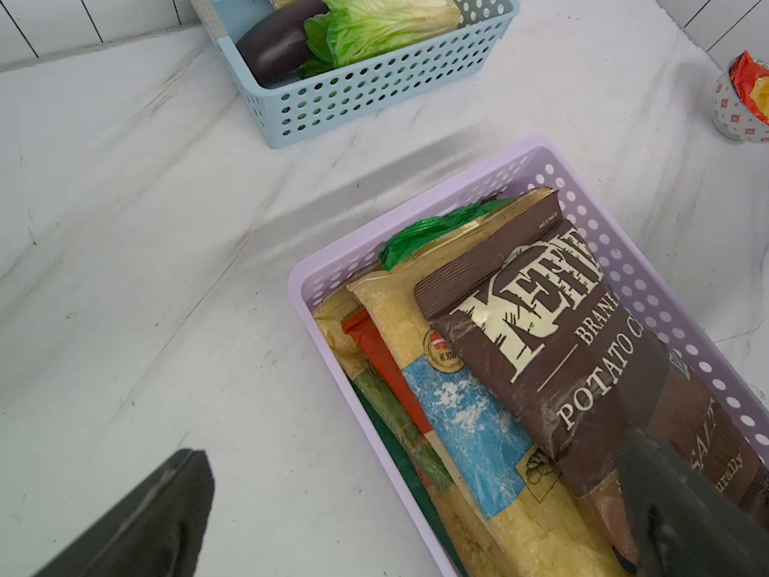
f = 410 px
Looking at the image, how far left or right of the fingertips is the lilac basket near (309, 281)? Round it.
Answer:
That's 5 centimeters left.
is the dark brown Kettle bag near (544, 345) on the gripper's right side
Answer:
yes
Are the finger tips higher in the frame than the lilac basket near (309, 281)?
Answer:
No.
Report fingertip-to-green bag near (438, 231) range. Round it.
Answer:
Roughly 24 centimeters.
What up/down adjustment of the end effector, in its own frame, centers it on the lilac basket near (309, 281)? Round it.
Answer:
The gripper should go 6 centimeters down.
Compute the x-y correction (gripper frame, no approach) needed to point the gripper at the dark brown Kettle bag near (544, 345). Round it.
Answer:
Go 9 centimeters right and 8 centimeters down.
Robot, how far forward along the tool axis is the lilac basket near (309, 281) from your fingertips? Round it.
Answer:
17 centimeters forward.
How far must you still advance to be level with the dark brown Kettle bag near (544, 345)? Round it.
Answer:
Close to 12 centimeters.
